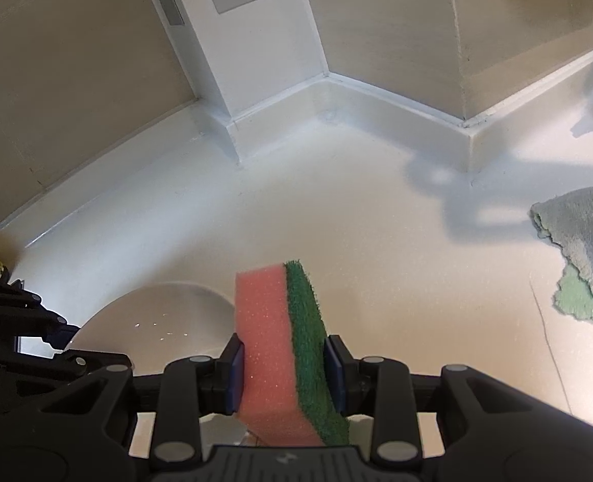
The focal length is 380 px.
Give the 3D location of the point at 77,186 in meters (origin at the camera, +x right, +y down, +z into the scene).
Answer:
(-0.307, -0.081, 0.466)

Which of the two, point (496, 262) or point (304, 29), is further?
point (304, 29)

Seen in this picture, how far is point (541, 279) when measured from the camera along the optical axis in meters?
0.225

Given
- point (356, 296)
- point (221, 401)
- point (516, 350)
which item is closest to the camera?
point (221, 401)

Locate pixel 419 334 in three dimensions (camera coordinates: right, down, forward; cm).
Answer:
(7.9, 5.9, 22.8)

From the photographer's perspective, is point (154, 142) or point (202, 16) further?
point (154, 142)

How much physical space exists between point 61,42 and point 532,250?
0.557 metres

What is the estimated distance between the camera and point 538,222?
259 mm

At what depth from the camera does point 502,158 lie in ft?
1.050

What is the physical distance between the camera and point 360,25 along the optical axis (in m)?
0.331

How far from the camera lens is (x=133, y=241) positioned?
406 mm

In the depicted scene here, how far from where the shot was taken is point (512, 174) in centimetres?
30.4

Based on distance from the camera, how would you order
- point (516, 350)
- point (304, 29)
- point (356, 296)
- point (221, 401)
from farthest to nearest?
point (304, 29) > point (356, 296) > point (516, 350) > point (221, 401)

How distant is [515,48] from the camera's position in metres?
0.273

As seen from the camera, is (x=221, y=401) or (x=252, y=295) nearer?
(x=221, y=401)

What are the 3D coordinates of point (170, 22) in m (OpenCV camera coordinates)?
(-0.152, -0.268, 0.387)

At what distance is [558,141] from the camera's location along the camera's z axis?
319 millimetres

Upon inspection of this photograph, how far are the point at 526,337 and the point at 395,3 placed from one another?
283mm

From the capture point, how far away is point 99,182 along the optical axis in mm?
482

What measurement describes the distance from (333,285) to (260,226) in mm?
107

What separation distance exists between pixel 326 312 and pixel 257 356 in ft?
0.488

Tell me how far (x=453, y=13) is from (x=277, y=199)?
0.240m
